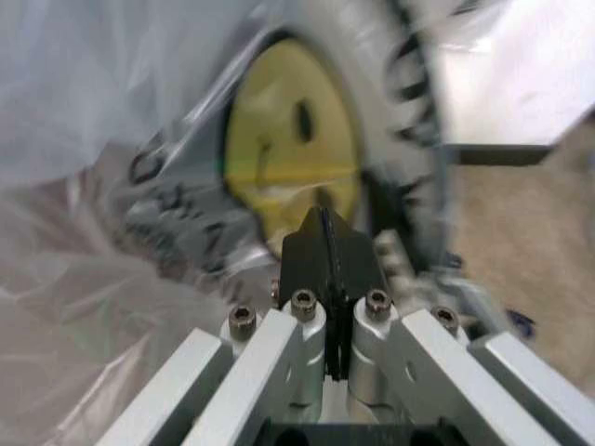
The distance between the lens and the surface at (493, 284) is 0.593 m.
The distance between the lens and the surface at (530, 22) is 0.440 m.
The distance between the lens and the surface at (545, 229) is 0.661 m.
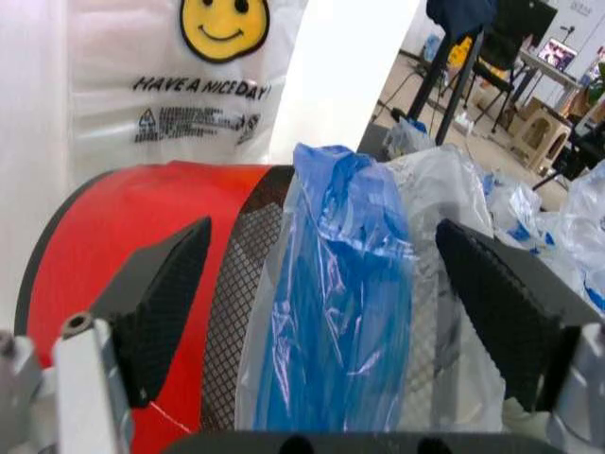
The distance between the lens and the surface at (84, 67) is 0.281 m.
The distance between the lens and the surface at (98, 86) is 0.298 m.
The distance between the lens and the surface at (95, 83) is 0.294 m.
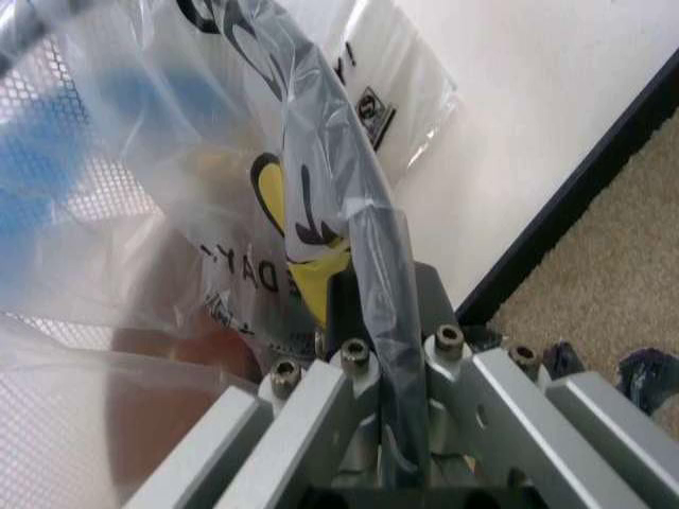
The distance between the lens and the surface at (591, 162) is 0.430 m.
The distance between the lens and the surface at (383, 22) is 0.324 m.
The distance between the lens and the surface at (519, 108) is 0.389 m.
